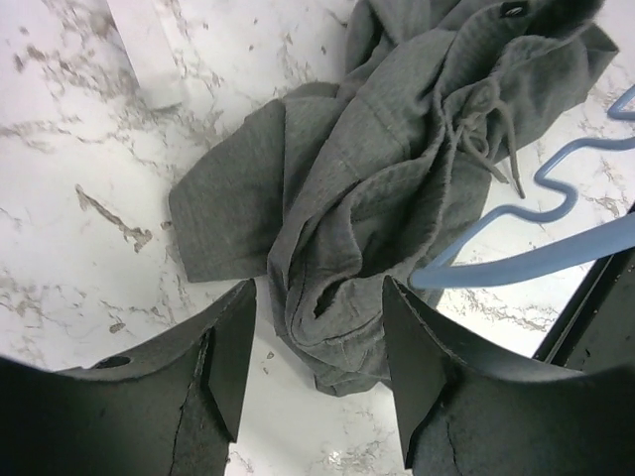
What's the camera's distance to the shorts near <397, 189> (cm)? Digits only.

26.2

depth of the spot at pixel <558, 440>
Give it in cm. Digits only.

4.4

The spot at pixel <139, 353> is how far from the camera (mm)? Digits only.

81

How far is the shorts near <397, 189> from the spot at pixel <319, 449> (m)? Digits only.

0.204

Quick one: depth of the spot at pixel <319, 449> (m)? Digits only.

0.296

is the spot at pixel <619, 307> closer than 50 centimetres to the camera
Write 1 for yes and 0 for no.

1

